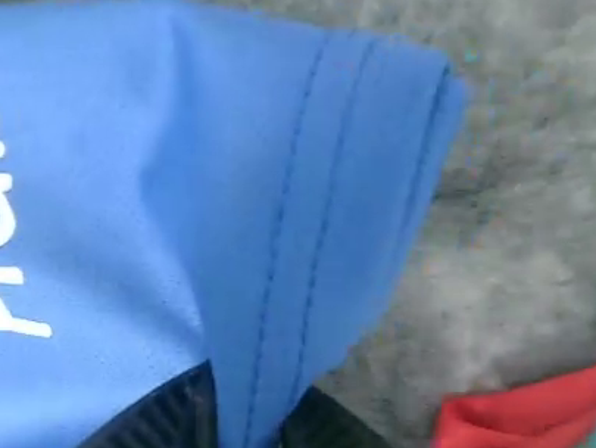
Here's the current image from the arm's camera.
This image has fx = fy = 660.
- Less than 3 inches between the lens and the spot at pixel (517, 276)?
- no
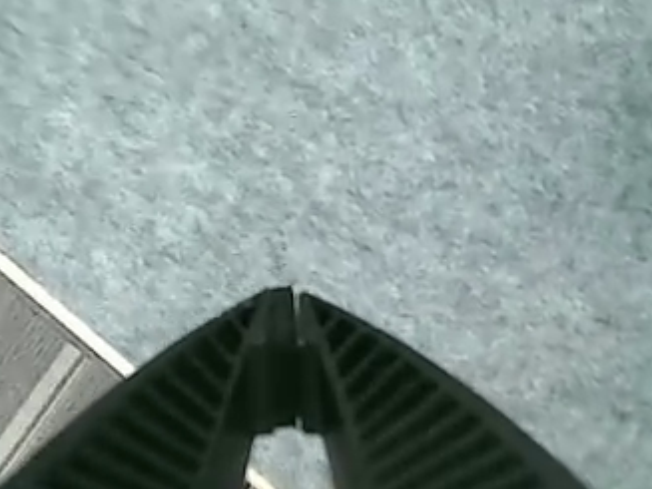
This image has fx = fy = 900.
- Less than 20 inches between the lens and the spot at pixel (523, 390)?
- yes
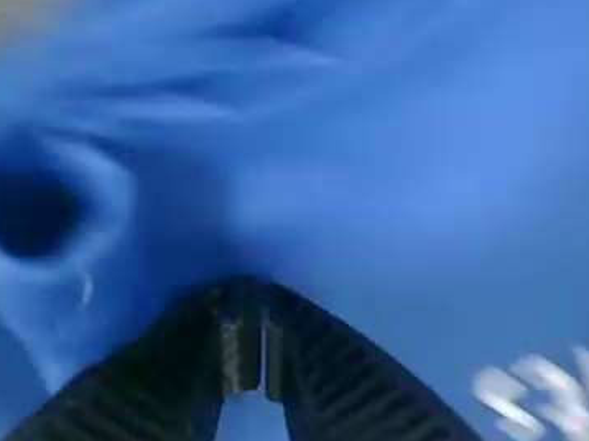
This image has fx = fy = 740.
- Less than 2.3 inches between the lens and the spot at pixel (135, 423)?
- no
